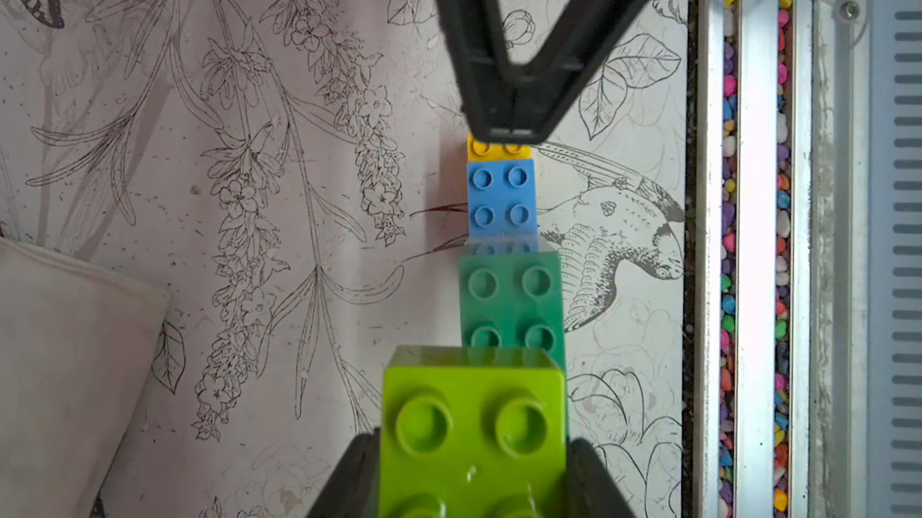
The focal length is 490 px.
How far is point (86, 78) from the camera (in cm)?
29.8
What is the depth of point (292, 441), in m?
0.288
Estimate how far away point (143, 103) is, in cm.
29.6
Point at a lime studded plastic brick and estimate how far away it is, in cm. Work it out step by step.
Position in the image: (474, 406)
Edges: (380, 460), (565, 464)
Apparent size = √((565 − 380)² + (464 − 460)²) = 185 px
Physical size ≈ 3.0 cm
Distance from the camera = focal length × physical size / apparent size = 490 × 3.0 / 185 = 7.9 cm
